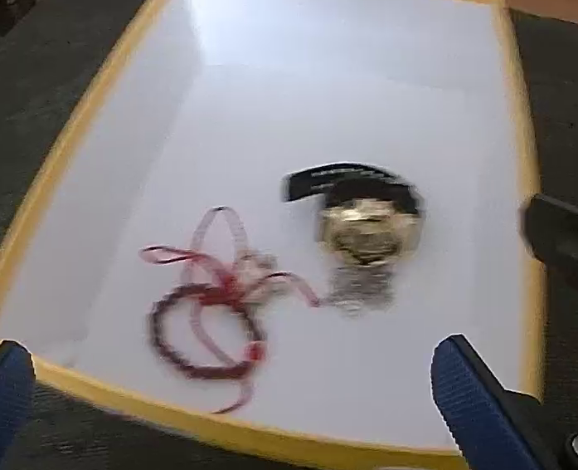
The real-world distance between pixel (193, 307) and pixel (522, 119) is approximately 22 centimeters.
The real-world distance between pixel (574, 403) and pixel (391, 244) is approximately 16 centimeters.
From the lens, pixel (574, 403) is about 27 centimeters away.
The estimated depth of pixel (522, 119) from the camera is 25 centimeters.
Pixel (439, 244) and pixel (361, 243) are 6 centimeters apart.
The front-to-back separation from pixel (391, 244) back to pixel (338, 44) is 8 centimeters.
